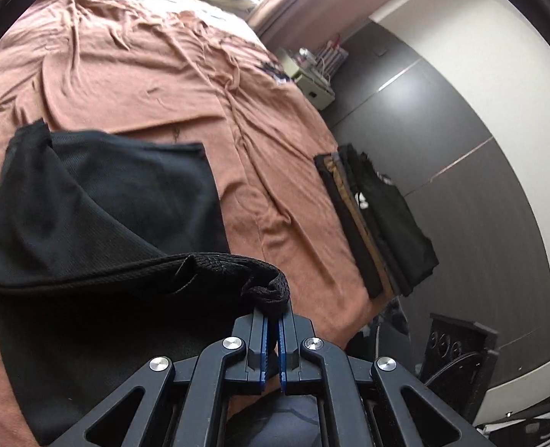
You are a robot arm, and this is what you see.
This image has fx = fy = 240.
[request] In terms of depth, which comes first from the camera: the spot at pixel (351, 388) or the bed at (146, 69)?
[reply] the spot at pixel (351, 388)
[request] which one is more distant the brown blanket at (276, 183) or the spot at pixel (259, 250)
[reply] the brown blanket at (276, 183)
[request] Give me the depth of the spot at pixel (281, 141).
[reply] 49.7 cm
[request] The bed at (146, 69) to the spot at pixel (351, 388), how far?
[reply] 54.0 cm
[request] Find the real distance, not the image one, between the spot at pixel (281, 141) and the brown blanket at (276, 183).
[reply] 14.3 cm
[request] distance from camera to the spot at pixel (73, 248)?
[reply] 13.2 cm
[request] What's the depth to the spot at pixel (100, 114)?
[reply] 24.0 cm
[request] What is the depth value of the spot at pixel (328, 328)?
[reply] 31.6 cm
